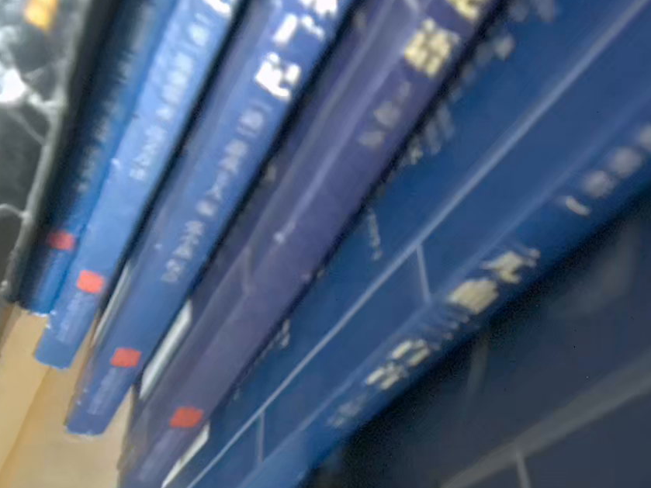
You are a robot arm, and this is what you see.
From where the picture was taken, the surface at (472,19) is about 6 centimeters away.
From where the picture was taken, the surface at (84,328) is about 14 centimeters away.
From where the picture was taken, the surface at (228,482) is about 11 centimeters away.
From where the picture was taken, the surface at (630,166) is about 5 centimeters away.
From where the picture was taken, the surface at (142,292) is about 11 centimeters away.
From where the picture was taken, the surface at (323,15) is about 7 centimeters away.
